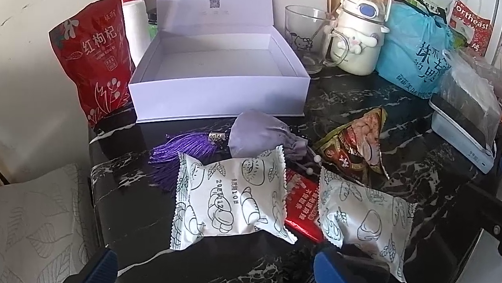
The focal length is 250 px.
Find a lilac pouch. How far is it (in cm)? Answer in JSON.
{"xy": [258, 135], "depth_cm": 22.2}
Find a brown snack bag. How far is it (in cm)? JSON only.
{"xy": [355, 147], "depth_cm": 21.2}
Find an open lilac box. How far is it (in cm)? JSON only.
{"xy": [220, 93], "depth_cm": 28.4}
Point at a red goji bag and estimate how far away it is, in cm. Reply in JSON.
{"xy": [92, 56], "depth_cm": 26.7}
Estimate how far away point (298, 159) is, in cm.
24.4
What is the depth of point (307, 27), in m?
0.315
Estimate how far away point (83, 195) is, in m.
0.615
